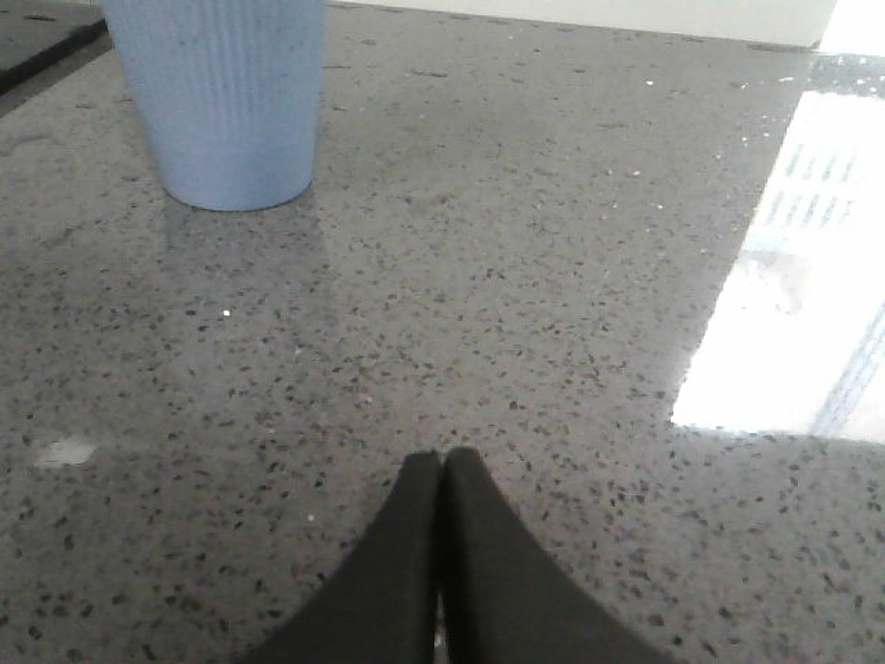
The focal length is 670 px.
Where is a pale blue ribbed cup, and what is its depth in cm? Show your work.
Position in the image: (220, 97)
Edges: (136, 105), (318, 105)
Size in the image = 318 - 136 = 182 px
Actual size ≈ 6.0 cm
Distance = focal length * actual size / size in the image = 670 * 6.0 / 182 = 22.1 cm
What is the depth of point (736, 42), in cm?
50.5
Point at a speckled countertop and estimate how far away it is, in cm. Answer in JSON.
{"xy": [555, 277], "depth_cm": 23.3}
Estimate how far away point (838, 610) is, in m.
0.142
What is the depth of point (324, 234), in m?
0.242
